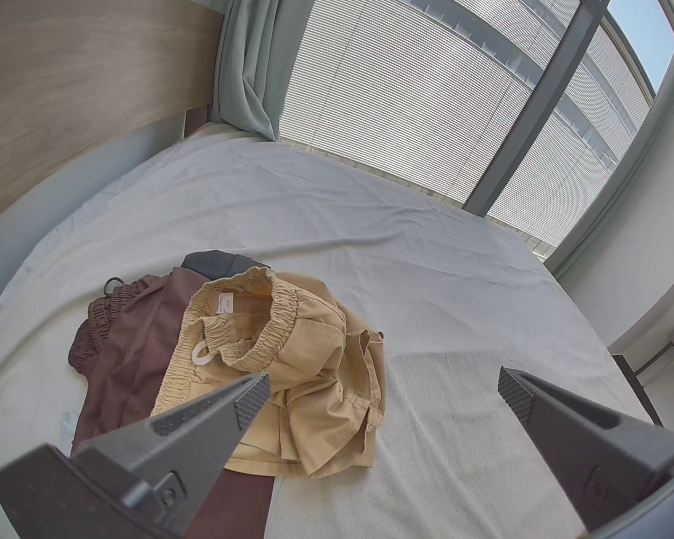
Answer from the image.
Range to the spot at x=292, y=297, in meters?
0.272 m
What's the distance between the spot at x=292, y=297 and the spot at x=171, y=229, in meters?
0.370 m
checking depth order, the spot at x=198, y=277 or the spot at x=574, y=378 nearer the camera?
the spot at x=198, y=277
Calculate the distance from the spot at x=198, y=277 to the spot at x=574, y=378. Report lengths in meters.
0.983 m
